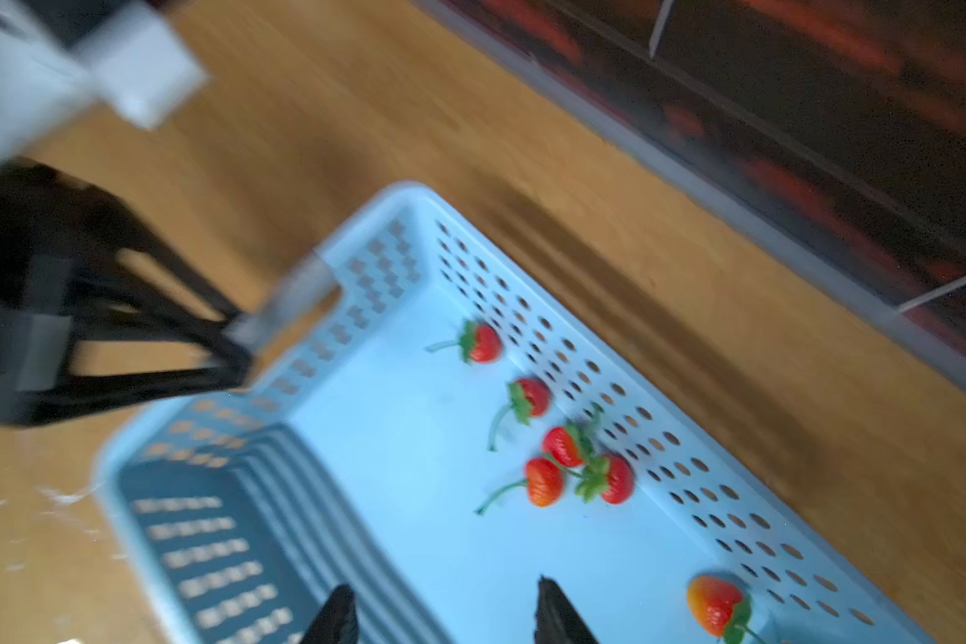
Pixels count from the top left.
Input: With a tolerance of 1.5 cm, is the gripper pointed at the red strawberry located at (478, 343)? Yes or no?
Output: No.
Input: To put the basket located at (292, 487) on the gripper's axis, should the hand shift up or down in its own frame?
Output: Down.
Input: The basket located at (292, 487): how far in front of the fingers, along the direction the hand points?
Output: 14.5 cm.
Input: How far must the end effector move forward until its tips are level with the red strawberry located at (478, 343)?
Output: 18.3 cm.
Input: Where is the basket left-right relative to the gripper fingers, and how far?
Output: Left 9.0 cm.
